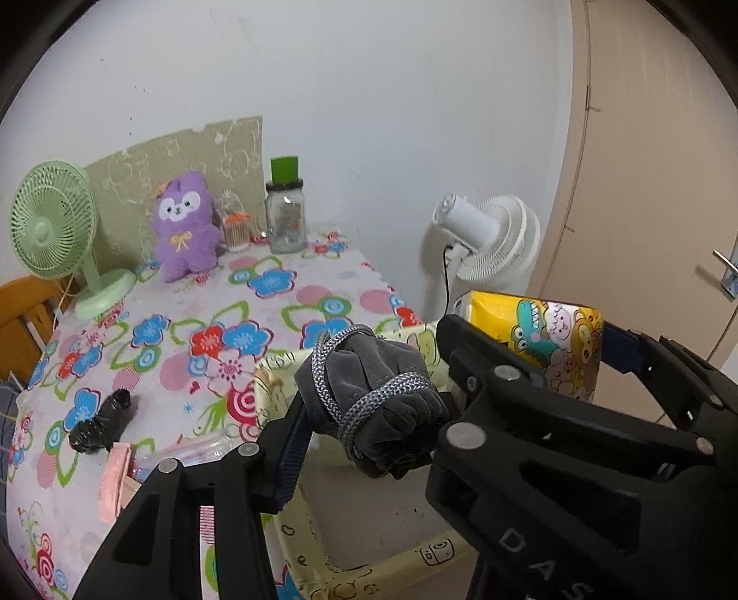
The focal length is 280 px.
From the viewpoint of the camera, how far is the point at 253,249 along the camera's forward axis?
551 millimetres

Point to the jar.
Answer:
[286, 217]

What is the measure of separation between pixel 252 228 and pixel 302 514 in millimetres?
618

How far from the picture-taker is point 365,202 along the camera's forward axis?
2.241 ft

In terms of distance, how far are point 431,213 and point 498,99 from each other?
0.45m

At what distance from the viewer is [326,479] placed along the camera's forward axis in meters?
0.21

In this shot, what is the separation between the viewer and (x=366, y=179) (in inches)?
25.44

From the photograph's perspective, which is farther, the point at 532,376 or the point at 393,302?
the point at 393,302

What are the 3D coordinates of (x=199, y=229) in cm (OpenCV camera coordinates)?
(-32.6, -17.5, 44.3)

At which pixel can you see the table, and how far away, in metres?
(277, 296), 0.418 metres

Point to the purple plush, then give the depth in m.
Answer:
[187,226], 0.427 m

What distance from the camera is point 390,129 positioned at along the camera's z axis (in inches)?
22.93

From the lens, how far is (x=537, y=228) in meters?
0.59

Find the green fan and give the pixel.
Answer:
(51, 222)

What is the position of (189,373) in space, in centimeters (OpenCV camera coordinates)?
(-22.1, 6.1, 28.9)

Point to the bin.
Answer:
(369, 573)

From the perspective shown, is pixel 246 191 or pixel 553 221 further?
pixel 553 221

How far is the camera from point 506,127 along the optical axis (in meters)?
0.67

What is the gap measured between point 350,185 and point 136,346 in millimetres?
577

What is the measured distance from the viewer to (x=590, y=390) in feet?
0.33

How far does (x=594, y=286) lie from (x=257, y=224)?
1.13m

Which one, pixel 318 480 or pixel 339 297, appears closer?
pixel 318 480

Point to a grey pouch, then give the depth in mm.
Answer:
(378, 406), 87 mm
